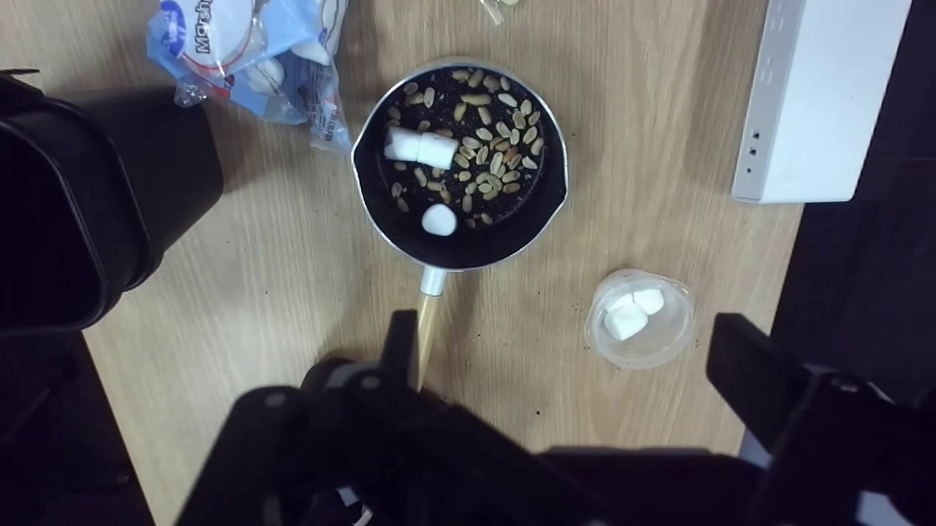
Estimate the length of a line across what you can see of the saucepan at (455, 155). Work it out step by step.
Physical size ≈ 17.6 cm
Edge pixels: (411, 73), (511, 256)
Size in the image = √((511 - 411)² + (256 - 73)²) = 209 px
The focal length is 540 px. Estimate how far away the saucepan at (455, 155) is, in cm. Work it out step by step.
Distance from the camera = focal length · physical size / size in the image = 540 · 17.6 / 209 = 45.5 cm
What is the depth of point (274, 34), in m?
0.372
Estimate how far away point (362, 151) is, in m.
0.431
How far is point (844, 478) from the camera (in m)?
0.081
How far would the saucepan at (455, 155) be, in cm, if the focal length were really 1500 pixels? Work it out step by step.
Distance from the camera = focal length · physical size / size in the image = 1500 · 17.6 / 209 = 126.3 cm
